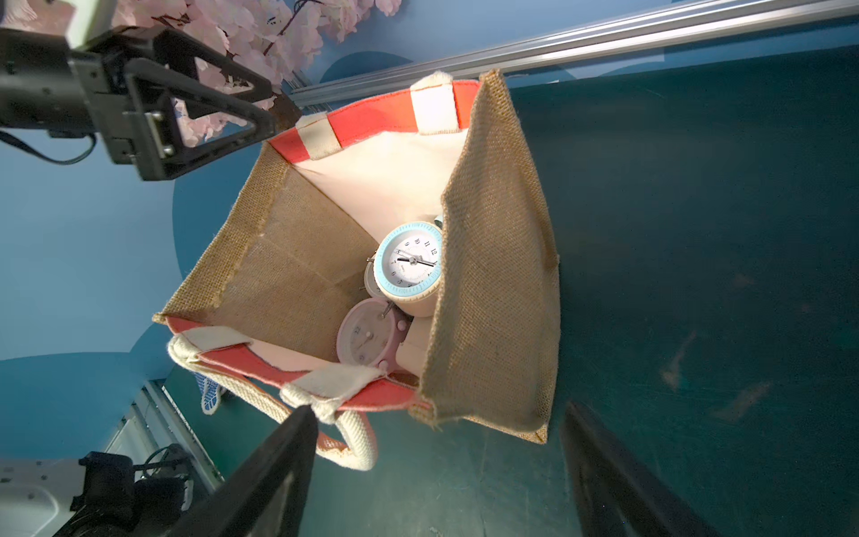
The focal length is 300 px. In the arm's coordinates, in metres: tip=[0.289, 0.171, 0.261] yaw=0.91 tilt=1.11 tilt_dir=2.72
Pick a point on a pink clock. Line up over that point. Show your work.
Pink clock: pixel (367, 339)
Going straight down, the gripper lands at: (549, 467)
Gap right in the image: about -0.164 m
Gap up in the image: about 0.113 m
Image right, in the arm's axes = (cos(yaw), sin(yaw)) = (cos(0.91), sin(0.91)) = (0.614, 0.790)
Image up, in the arm's axes = (-sin(yaw), cos(yaw)) = (-0.790, 0.614)
Move = gap right * image right + gap up * image up = -0.164 * (0.614, 0.790) + 0.113 * (-0.790, 0.614) = (-0.190, -0.060) m
Goal = tip + move = (0.289, 0.171) + (-0.190, -0.060) = (0.099, 0.111) m
Length of the move = sqrt((-0.190)^2 + (-0.060)^2) = 0.199 m
Already lined up (within 0.02 m)? 0.199 >= 0.02, so no
